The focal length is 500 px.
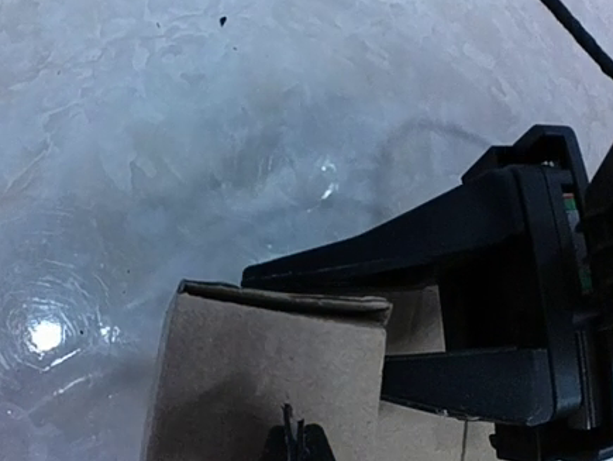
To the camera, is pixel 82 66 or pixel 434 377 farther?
pixel 82 66

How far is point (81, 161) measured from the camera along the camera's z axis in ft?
0.634

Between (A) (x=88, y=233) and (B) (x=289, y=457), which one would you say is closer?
(B) (x=289, y=457)

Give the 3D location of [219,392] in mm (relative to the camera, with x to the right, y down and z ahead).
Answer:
(-18, 34, 100)

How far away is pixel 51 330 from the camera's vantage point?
172 mm

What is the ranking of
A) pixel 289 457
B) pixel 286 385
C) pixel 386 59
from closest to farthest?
pixel 289 457, pixel 286 385, pixel 386 59

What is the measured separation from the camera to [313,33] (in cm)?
25.4

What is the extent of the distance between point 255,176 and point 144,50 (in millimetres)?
82

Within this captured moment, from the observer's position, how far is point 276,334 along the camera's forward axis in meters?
0.105

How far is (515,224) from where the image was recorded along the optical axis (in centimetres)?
12.4

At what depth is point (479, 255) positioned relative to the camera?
133mm

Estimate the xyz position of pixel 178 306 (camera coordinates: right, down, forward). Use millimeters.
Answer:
(-27, 16, 103)

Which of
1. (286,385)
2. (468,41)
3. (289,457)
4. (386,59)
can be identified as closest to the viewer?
(289,457)

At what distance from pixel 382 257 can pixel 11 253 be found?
144 mm

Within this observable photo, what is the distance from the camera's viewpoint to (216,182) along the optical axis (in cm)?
21.2

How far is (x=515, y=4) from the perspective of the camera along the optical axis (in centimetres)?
33.0

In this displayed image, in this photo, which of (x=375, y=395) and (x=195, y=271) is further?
(x=195, y=271)

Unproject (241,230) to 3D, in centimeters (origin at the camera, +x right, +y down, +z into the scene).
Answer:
(-2.7, 0.0, 21.0)

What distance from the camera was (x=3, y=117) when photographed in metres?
0.186

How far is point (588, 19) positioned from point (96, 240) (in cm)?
42.8

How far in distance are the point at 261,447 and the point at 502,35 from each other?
1.031ft

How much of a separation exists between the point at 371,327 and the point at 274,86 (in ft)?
0.517

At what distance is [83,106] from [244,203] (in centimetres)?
8.4
